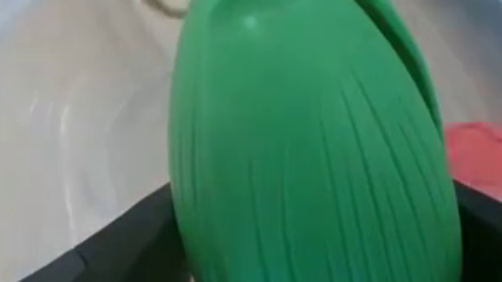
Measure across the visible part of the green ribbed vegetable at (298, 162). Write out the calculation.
Actual span: about 4.1 cm
Edge pixels: (170, 183), (444, 140)
Span in the image = sqrt((444 - 170)^2 + (183 - 140)^2) = 277 px
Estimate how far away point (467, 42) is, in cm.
16.9
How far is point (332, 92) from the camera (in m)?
0.071
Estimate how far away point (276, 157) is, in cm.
7.2
